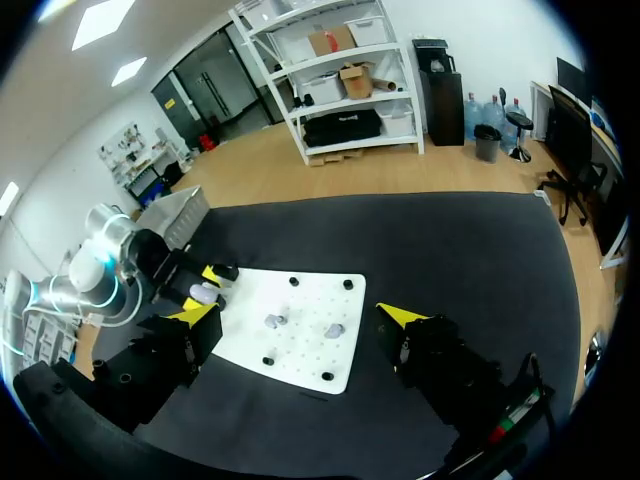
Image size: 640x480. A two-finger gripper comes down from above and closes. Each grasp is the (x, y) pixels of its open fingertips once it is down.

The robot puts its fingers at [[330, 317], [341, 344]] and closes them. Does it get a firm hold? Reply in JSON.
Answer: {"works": true}

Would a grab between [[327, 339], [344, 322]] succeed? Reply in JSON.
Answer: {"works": false, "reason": "slips"}

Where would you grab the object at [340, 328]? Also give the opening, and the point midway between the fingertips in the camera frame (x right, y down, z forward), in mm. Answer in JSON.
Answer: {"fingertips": [[331, 309], [340, 353]], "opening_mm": 60, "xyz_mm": [36, 117, 236]}

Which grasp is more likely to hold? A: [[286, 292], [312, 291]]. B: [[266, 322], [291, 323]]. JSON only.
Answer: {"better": "B", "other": "misses"}

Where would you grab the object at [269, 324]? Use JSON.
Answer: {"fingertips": [[263, 323], [294, 327]]}

